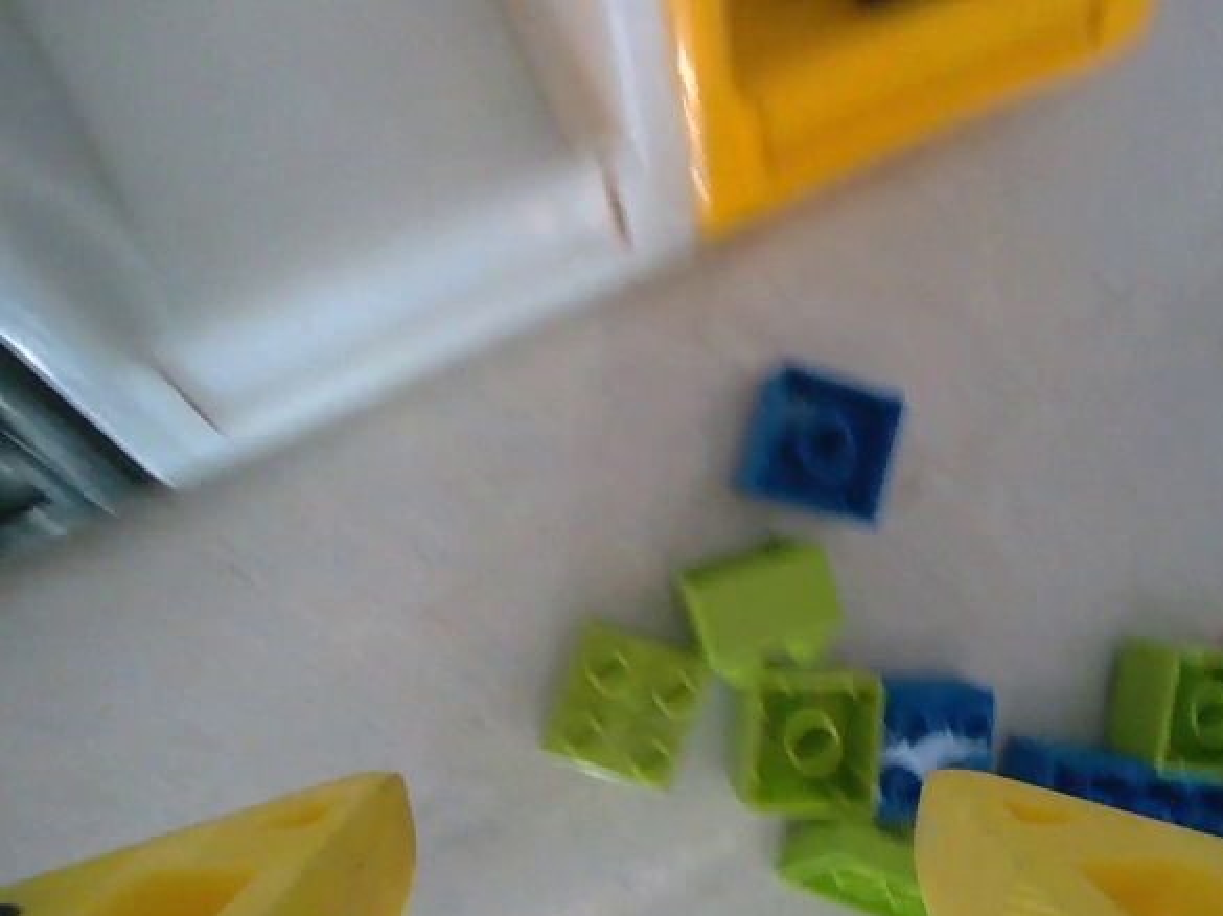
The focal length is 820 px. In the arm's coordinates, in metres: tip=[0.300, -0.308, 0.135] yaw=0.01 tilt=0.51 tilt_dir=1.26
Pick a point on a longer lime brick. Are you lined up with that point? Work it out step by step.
Longer lime brick: at (1192, 710)
Spot straight below the gripper: (587, 672)
Offset right in the picture ≈ 0.154 m
Offset up in the picture ≈ -0.015 m
Picture right, in the arm's axes = (cos(yaw), sin(yaw)) = (cos(0.01), sin(0.01)) = (1.000, 0.010)
Picture up, in the arm's axes = (-sin(yaw), cos(yaw)) = (-0.010, 1.000)
Move = offset right × picture right + offset up × picture up = 0.154 × (1.000, 0.010) + (-0.015) × (-0.010, 1.000) = (0.154, -0.013) m
Target = tip + move = (0.300, -0.308) + (0.154, -0.013) = (0.454, -0.321) m
Length of the move = √(0.154² + (-0.013)²) = 0.155 m
Lined up (within 0.02 m)? 0.155 ≥ 0.02, so no
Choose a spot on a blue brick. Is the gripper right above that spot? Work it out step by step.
Blue brick: at (820, 444)
Spot straight below the gripper: (587, 672)
Offset right in the picture ≈ 0.055 m
Offset up in the picture ≈ 0.052 m
Picture right, in the arm's axes = (cos(yaw), sin(yaw)) = (cos(0.01), sin(0.01)) = (1.000, 0.010)
Picture up, in the arm's axes = (-sin(yaw), cos(yaw)) = (-0.010, 1.000)
Move = offset right × picture right + offset up × picture up = 0.055 × (1.000, 0.010) + 0.052 × (-0.010, 1.000) = (0.054, 0.053) m
Target = tip + move = (0.300, -0.308) + (0.054, 0.053) = (0.354, -0.255) m
Length of the move = √(0.054² + 0.053²) = 0.076 m
Lined up (within 0.02 m)? 0.076 ≥ 0.02, so no
